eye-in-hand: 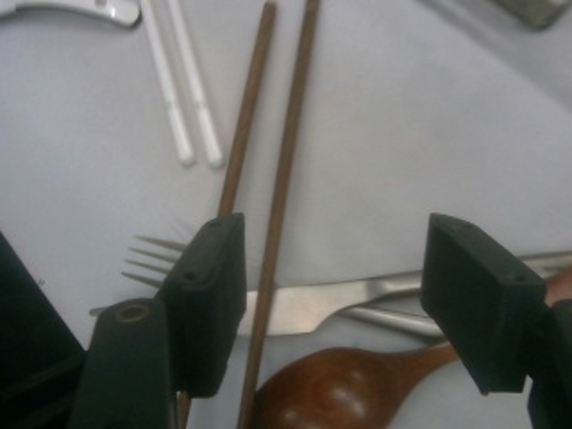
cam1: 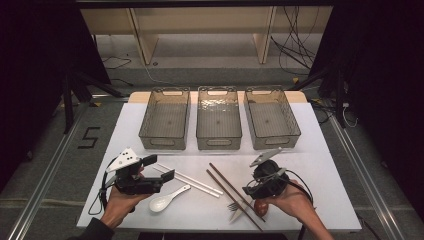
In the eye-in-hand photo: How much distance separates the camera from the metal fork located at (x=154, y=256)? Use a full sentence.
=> The metal fork located at (x=154, y=256) is at a depth of 0.188 metres.
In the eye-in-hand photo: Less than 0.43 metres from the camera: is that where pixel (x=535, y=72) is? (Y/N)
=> Y.
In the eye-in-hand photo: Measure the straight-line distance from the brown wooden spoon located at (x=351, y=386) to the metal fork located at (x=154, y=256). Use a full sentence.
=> Measured point to point, the brown wooden spoon located at (x=351, y=386) and the metal fork located at (x=154, y=256) are 0.107 metres apart.
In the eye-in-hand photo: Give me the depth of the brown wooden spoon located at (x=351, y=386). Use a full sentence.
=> The brown wooden spoon located at (x=351, y=386) sits 0.146 metres from the camera.
